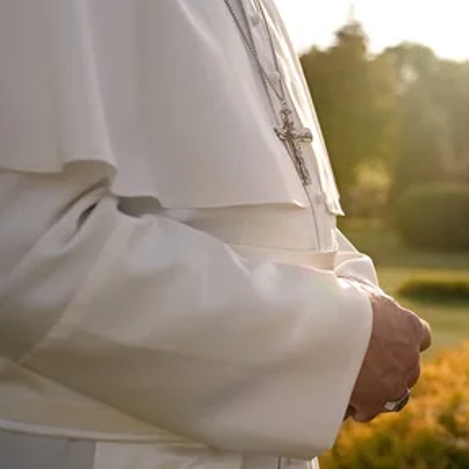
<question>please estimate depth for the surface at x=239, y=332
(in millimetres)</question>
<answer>Roughly 1203 millimetres.</answer>
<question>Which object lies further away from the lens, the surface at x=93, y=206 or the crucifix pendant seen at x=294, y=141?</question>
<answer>That's the crucifix pendant seen at x=294, y=141.</answer>
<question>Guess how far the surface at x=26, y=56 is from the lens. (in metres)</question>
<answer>1.204 metres from the camera.</answer>
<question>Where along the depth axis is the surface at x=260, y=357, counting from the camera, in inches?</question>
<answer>Roughly 47.9 inches from the viewpoint.</answer>
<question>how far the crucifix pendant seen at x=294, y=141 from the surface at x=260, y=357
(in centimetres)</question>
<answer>Somewhere around 25.2 centimetres.</answer>
